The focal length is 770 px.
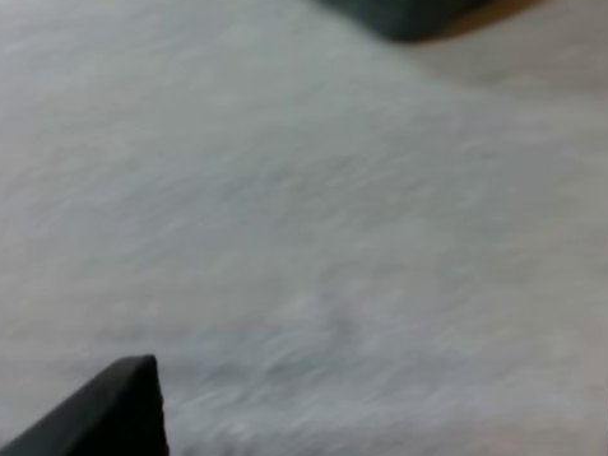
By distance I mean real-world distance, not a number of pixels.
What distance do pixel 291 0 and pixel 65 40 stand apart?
175 mm

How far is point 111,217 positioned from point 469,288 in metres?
0.216

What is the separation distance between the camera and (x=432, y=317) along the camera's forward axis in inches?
13.55

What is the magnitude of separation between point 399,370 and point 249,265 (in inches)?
4.05

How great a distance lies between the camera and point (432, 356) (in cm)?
33.3

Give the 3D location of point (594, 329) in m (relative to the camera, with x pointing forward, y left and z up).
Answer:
(0.316, -0.120, -0.042)

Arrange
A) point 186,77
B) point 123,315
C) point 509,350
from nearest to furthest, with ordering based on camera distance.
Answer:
1. point 509,350
2. point 123,315
3. point 186,77

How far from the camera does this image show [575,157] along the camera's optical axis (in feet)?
1.215

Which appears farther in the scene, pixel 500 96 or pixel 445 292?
pixel 500 96

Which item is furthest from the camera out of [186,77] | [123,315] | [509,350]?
[186,77]

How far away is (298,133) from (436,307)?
5.83 inches

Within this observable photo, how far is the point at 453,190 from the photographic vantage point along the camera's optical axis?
38.3cm

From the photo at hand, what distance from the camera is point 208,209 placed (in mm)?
432

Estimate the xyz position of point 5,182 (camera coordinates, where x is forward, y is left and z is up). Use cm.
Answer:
(50.5, 18.7, 2.9)

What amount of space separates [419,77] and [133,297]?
200 mm

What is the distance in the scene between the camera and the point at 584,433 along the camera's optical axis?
29.3 centimetres

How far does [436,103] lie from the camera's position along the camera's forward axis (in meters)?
0.424

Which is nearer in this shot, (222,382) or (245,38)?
(222,382)

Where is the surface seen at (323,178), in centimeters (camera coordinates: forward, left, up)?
(41.8, -1.0, 2.6)

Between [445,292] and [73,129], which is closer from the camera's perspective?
[445,292]

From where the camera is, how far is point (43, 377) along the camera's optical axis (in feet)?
1.311

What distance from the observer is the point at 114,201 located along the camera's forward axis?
1.513 feet

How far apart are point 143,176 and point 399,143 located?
15.6 cm
